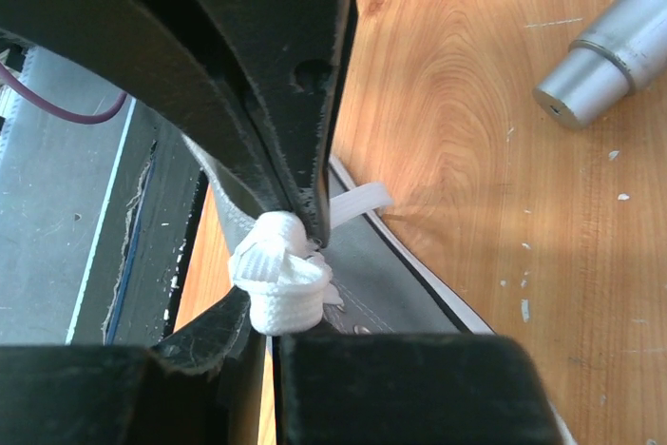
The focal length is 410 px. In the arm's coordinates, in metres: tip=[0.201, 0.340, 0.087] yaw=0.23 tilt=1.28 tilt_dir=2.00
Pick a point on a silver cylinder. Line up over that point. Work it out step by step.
Silver cylinder: at (635, 40)
Spot straight below the gripper: (356, 302)
Gap right in the image ≈ 0.127 m
Gap up in the image ≈ 0.076 m
Image right, in the arm's axes = (cos(yaw), sin(yaw)) = (cos(0.23), sin(0.23)) = (0.974, 0.228)
Image up, in the arm's axes = (-sin(yaw), cos(yaw)) = (-0.228, 0.974)
Move = gap right × image right + gap up × image up = 0.127 × (0.974, 0.228) + 0.076 × (-0.228, 0.974) = (0.106, 0.103) m
New position = tip + move = (0.201, 0.340) + (0.106, 0.103) = (0.307, 0.443) m
Distance to move = √(0.106² + 0.103²) = 0.148 m
Lined up before moving (within 0.02 m)? 0.148 ≥ 0.02, so no
